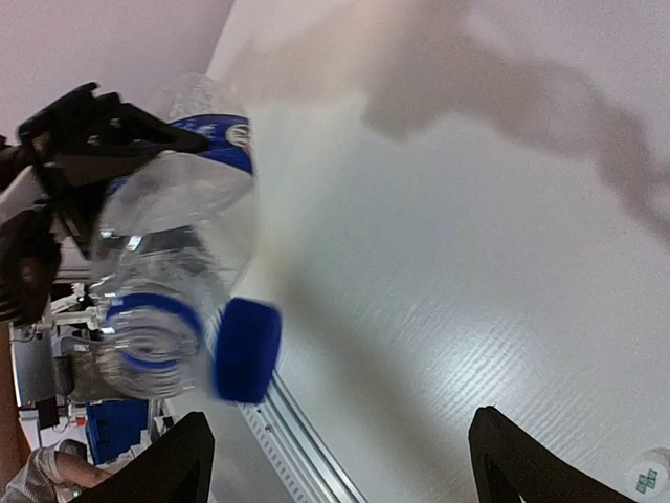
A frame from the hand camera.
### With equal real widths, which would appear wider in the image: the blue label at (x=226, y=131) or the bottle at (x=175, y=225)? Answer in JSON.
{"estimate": "the bottle"}

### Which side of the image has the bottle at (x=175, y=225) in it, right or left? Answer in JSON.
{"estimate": "left"}

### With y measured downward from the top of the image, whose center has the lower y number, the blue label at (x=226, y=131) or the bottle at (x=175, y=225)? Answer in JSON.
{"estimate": "the blue label"}

